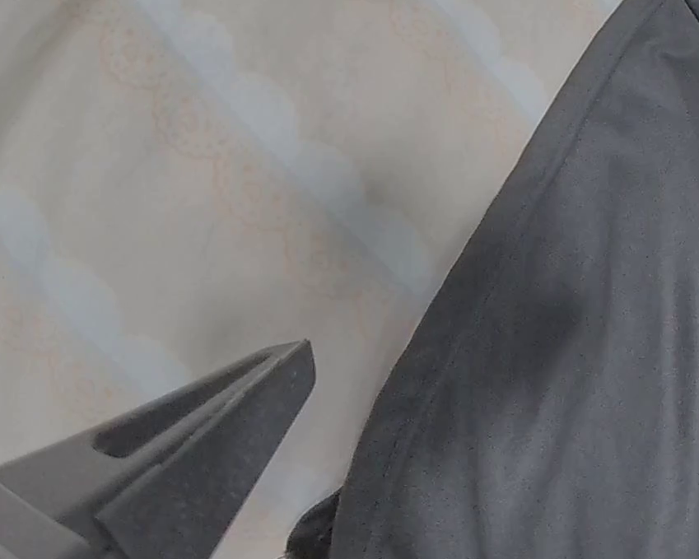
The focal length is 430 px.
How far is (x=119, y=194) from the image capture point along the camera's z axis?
4.89 inches

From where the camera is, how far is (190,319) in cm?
13.1

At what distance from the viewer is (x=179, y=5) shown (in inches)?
4.67

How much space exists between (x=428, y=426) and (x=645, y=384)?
96 millimetres

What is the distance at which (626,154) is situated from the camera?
14.2 centimetres

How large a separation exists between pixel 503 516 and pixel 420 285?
0.093 metres

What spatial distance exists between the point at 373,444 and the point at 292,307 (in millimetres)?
48

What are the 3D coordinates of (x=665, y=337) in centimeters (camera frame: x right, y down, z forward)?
(13.0, 3.4, 15.5)

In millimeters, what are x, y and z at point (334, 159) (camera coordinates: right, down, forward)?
(-6, -36, 131)

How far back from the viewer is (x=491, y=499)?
0.485 ft

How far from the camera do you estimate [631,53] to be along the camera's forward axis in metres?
0.137

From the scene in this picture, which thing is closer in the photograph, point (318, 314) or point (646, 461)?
point (318, 314)

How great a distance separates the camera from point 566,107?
0.451 feet

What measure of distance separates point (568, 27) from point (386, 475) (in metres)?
0.180

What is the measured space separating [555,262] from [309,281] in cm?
8.4

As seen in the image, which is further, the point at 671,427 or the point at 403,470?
the point at 671,427

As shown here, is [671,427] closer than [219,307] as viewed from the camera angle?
No

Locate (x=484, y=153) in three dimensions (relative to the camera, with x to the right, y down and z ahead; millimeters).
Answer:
(45, -42, 138)

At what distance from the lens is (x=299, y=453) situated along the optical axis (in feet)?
0.458

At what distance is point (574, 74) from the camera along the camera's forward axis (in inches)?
5.39

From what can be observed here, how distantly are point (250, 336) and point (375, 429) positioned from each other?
1.80 inches
